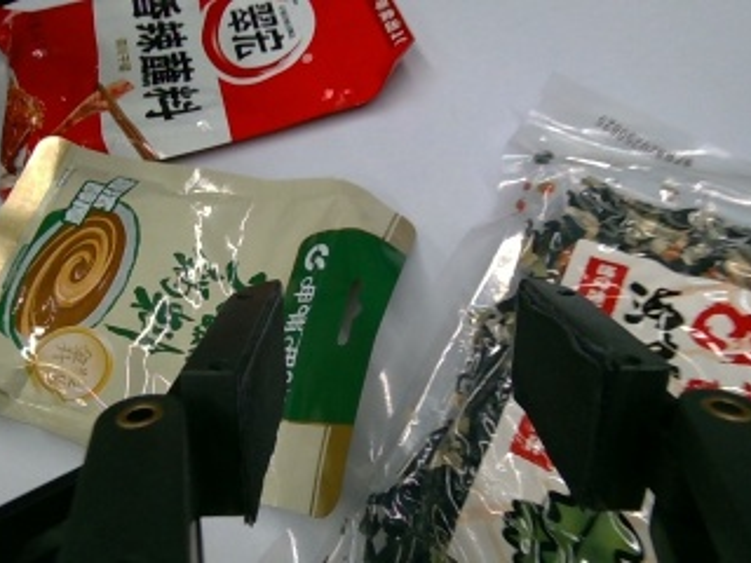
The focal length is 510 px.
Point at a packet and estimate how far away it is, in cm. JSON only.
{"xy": [156, 80], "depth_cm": 26.3}
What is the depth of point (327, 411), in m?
0.158
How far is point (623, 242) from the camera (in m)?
0.184
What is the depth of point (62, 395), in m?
0.181
